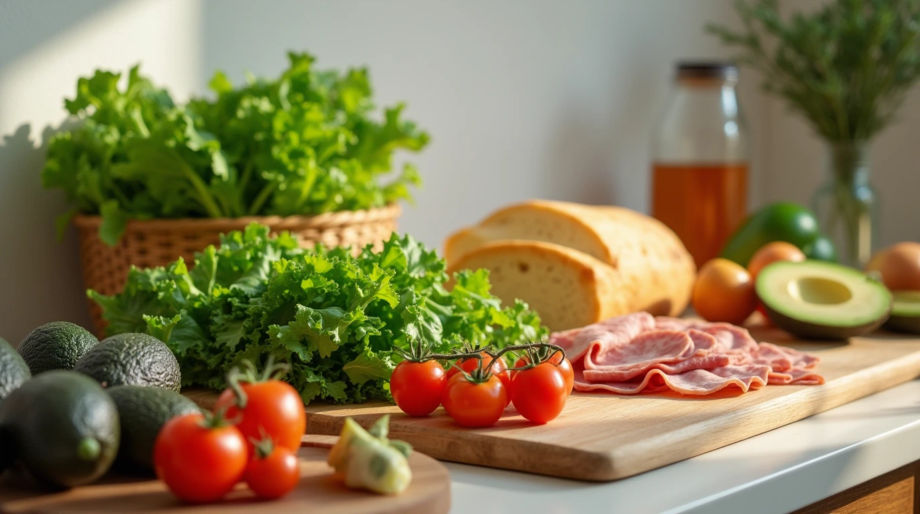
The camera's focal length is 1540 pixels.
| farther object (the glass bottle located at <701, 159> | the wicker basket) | The glass bottle. |
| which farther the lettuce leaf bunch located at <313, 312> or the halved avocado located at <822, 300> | The halved avocado. |
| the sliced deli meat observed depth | 102.7cm. |
